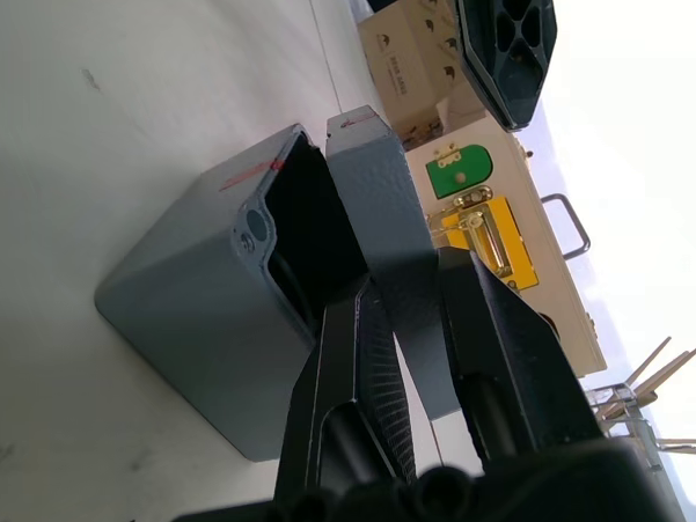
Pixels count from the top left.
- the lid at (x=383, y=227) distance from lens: 9.1 cm
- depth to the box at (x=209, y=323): 9.9 cm
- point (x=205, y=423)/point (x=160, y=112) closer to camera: point (x=205, y=423)
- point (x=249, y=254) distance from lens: 9.2 cm
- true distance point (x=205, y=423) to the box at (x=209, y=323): 3.6 cm
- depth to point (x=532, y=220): 46.3 cm
